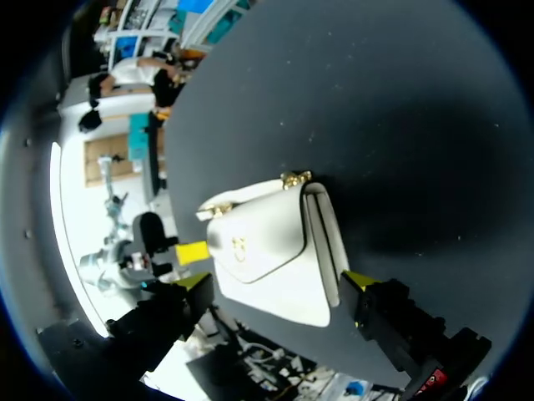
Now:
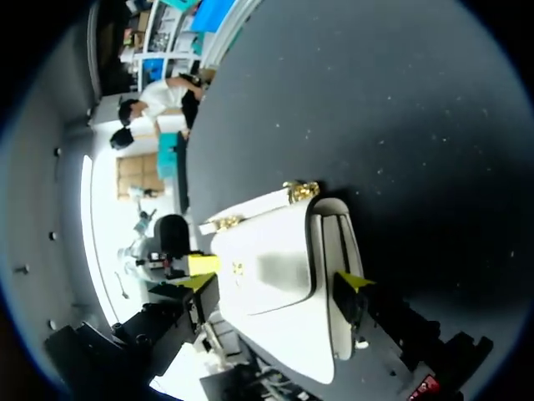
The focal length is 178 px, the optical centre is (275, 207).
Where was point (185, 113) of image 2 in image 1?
[155, 91]
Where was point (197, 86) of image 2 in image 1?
[170, 64]
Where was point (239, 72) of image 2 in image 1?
[233, 63]
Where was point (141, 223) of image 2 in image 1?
[114, 208]
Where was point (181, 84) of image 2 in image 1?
[154, 63]
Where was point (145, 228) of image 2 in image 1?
[118, 213]
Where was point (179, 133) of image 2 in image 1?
[151, 113]
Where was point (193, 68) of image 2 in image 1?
[166, 46]
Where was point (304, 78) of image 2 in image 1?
[304, 86]
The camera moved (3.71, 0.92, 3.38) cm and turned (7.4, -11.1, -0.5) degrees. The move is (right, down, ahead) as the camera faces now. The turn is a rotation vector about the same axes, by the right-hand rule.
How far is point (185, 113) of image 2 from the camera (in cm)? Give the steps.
In image 1: (155, 91)
Lens distortion: too large to triangulate
Depth by eye ≈ 148.9 cm
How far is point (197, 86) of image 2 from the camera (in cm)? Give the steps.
In image 1: (170, 64)
Lens distortion: too large to triangulate
Depth by eye ≈ 139.8 cm
